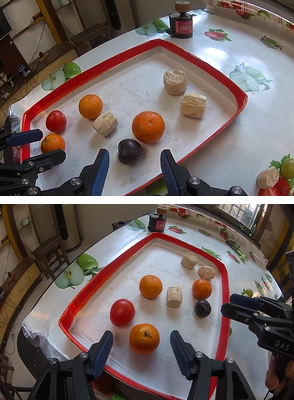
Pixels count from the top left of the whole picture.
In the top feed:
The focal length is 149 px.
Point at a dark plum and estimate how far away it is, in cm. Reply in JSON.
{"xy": [129, 151], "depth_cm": 14.9}
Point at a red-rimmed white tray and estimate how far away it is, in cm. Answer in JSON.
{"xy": [204, 68], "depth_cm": 20.2}
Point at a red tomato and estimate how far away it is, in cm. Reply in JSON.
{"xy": [55, 120], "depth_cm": 19.2}
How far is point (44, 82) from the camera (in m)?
0.274
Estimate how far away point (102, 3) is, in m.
1.477
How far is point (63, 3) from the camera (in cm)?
129.1
